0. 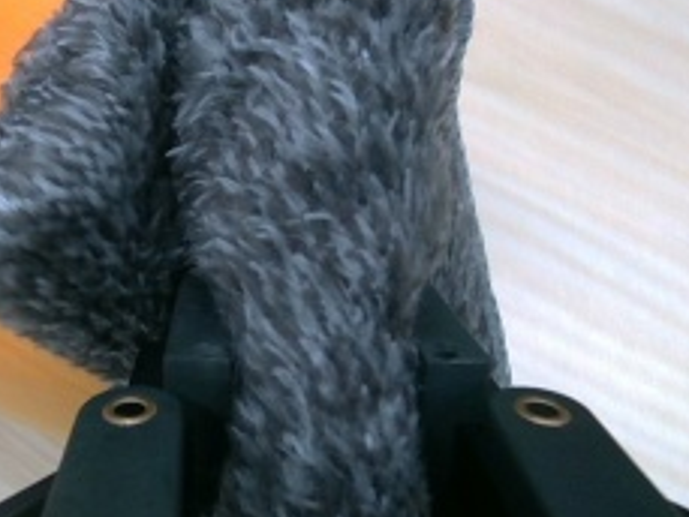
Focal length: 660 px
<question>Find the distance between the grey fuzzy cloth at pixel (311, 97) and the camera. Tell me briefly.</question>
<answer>Depth: 3.0 inches.</answer>
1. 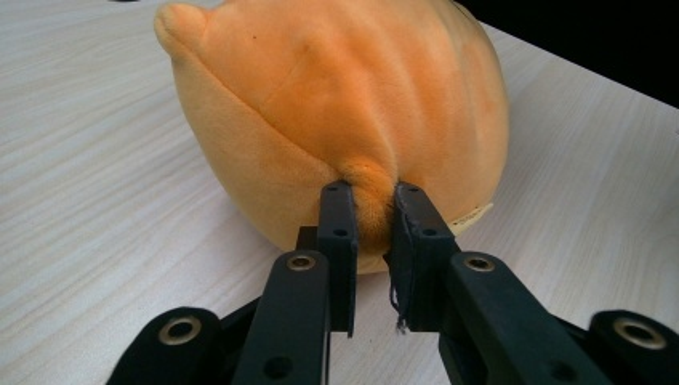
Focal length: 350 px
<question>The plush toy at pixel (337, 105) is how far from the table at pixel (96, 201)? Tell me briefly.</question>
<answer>Best guess: 5.9 inches.</answer>
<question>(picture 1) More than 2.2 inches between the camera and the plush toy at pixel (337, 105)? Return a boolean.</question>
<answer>True</answer>
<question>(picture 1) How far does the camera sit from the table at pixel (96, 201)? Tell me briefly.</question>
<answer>Approximately 6.8 inches.</answer>
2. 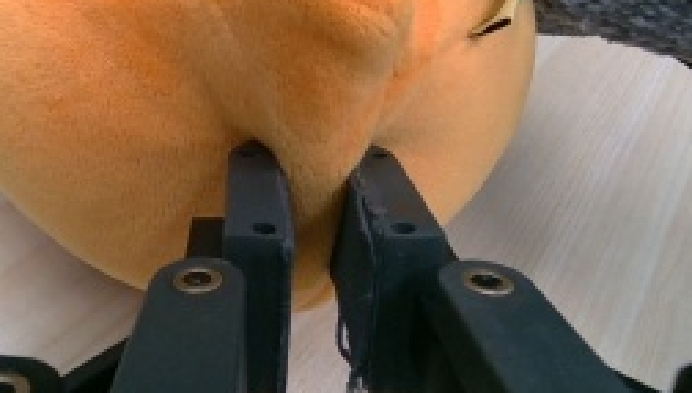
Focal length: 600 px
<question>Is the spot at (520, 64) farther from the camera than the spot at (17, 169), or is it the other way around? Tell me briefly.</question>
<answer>Probably the spot at (520, 64).</answer>
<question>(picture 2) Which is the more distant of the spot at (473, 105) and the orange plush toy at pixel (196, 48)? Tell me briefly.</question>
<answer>Farther: the spot at (473, 105)</answer>
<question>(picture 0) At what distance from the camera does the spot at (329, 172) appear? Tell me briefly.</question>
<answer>Roughly 3.0 inches from the viewpoint.</answer>
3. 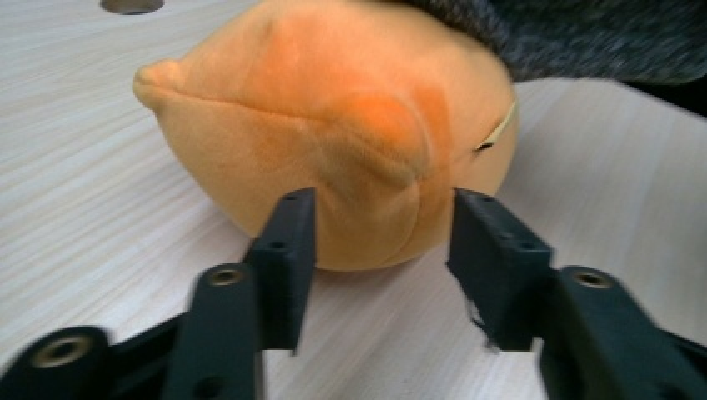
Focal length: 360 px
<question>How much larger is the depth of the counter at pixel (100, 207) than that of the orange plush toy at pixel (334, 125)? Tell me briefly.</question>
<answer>The gap is 2.4 inches.</answer>
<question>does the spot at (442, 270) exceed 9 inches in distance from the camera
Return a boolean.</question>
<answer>False</answer>
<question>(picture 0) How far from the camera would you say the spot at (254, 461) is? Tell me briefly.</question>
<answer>About 2.9 inches from the camera.</answer>
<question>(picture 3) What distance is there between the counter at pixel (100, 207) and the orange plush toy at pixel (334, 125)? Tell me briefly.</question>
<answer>Around 5.2 inches.</answer>
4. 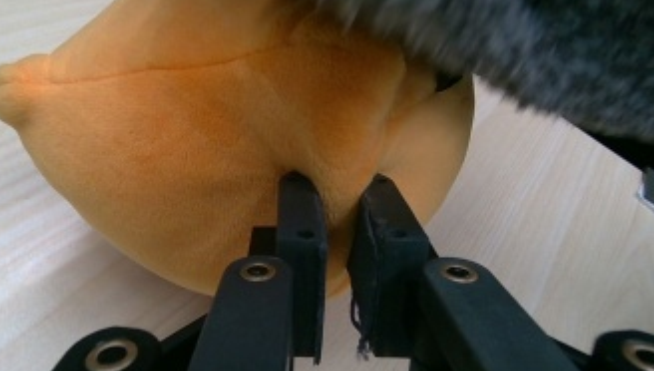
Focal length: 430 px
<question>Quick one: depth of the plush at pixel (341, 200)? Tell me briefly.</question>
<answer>Roughly 3.8 inches.</answer>
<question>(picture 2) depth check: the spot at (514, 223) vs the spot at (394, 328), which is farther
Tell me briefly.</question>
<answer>The spot at (514, 223) sits farther back.</answer>
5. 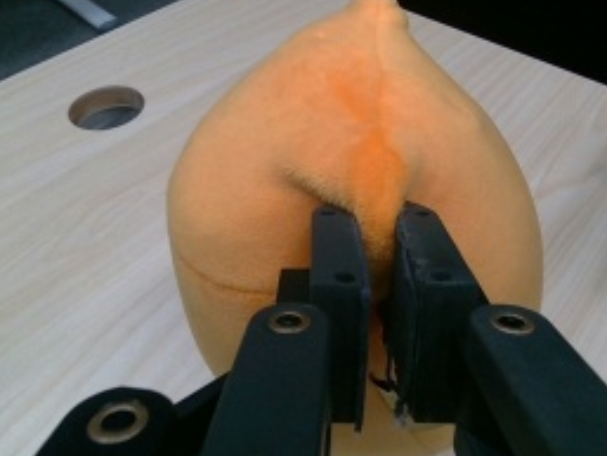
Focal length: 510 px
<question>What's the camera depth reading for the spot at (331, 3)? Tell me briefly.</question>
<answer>17.6 inches or so.</answer>
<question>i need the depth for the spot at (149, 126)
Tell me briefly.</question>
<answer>Roughly 13.1 inches from the viewpoint.</answer>
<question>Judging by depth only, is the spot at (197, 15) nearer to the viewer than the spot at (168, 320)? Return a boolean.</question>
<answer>False</answer>
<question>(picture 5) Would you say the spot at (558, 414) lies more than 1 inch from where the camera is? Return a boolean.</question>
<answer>True</answer>
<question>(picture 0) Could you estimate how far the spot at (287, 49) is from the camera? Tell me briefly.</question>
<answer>It's about 3.1 inches away.</answer>
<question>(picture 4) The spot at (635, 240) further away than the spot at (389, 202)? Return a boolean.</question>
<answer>True</answer>
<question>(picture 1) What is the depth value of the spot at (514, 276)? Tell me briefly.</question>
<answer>2.6 inches from the camera.</answer>
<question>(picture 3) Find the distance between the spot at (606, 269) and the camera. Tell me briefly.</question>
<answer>7.3 inches from the camera.</answer>
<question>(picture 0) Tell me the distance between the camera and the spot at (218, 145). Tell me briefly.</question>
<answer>Close to 3.1 inches.</answer>
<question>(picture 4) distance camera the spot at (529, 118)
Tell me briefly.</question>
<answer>About 13.8 inches.</answer>
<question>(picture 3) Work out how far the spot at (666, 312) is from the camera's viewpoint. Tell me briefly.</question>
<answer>Looks like 6.8 inches.</answer>
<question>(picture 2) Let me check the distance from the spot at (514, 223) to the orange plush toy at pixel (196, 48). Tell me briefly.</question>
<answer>Roughly 6.6 inches in a straight line.</answer>
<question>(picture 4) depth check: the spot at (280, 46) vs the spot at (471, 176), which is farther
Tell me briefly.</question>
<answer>I'd go with the spot at (471, 176).</answer>
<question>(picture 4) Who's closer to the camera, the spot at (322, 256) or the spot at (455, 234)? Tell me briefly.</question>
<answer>The spot at (322, 256) is closer.</answer>
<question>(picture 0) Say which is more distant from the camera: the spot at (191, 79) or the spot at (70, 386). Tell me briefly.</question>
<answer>It's the spot at (70, 386).</answer>
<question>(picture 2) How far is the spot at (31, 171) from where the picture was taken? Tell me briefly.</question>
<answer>3.9 inches, roughly.</answer>
